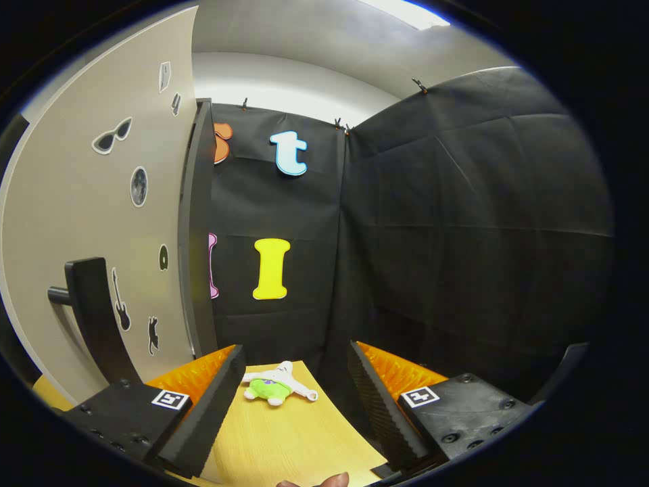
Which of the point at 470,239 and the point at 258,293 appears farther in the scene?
the point at 258,293

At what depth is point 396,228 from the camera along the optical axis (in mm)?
853

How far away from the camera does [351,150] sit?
1140 millimetres

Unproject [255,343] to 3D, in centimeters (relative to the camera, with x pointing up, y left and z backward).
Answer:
(-56.7, 32.7, -94.0)

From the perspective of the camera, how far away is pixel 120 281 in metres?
0.121

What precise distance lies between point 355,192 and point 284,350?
1.035 meters

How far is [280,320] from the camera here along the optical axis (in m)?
1.023

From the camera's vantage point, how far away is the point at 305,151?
1058mm

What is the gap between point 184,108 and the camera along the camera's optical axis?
238mm

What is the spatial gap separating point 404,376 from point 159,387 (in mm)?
127

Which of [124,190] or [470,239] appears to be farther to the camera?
[470,239]

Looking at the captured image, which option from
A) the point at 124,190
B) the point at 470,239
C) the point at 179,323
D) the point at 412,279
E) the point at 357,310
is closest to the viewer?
the point at 124,190

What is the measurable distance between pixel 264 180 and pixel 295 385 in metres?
0.963

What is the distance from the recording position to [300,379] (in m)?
0.697

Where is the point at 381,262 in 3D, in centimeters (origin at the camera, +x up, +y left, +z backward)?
(-9.0, -25.0, -92.0)

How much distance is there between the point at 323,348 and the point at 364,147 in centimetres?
133.5

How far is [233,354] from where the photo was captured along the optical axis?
12.1 cm
